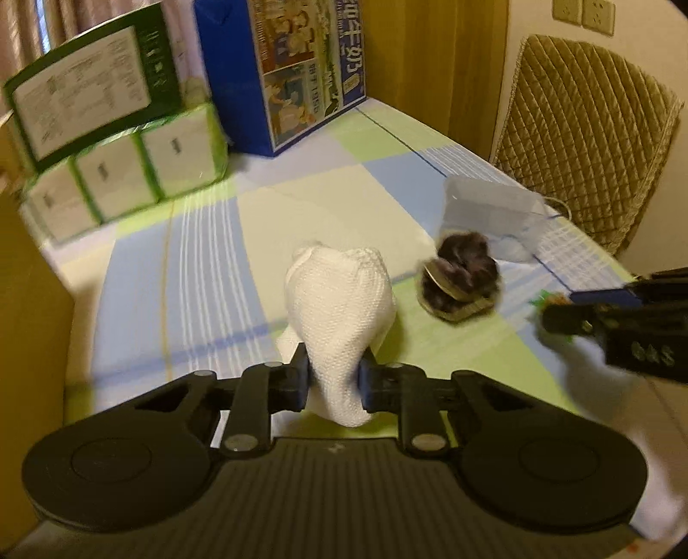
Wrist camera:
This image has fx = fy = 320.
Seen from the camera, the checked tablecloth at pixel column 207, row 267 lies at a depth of 25.4 cm.
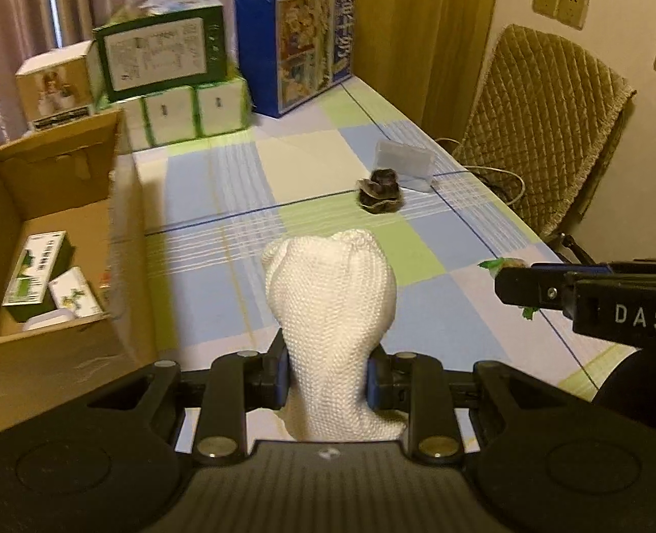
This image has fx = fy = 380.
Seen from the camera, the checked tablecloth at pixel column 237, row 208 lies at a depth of 48.1 cm.
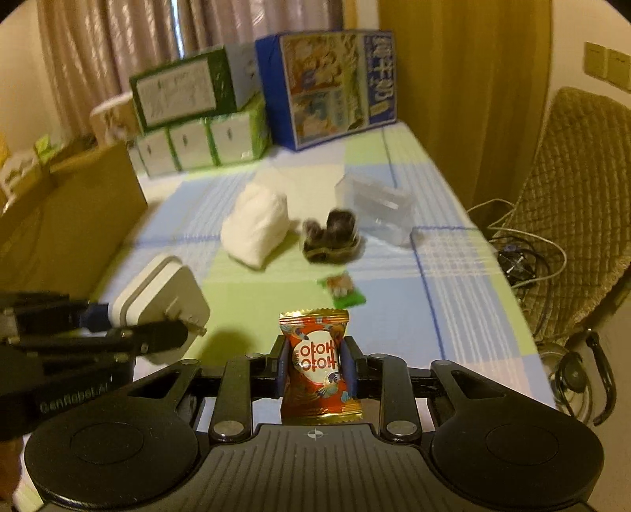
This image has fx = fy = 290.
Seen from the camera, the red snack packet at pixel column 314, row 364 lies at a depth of 13.3 cm.
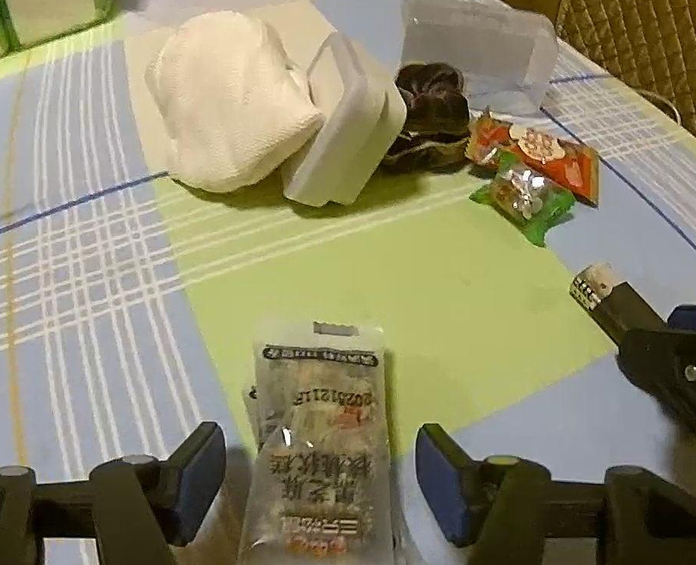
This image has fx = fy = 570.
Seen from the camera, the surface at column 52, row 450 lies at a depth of 17.2 cm.
